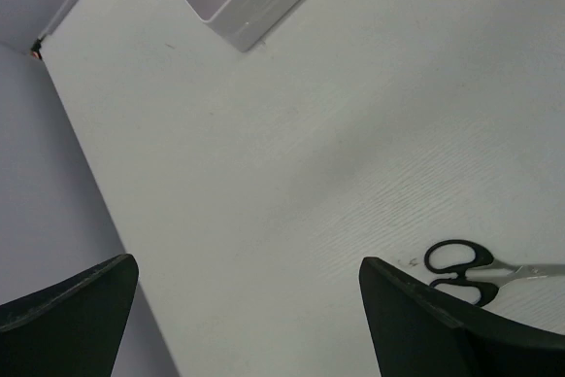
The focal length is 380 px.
If the gripper moved sideways into the scissors near (462, 269), which side of the gripper, right or left, would lead into the contact, as the camera sees it? Format: JSON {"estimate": "right"}
If the scissors near (462, 269) were knocked directly away from the container block near (247, 11), would it slide toward the right or left edge of the picture? Format: JSON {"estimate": "right"}
In pixel coordinates with the origin at the top-left and y increasing downward, which has the larger y value: the scissors near (462, 269) or the container block near (247, 11)? Format: JSON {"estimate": "the scissors"}
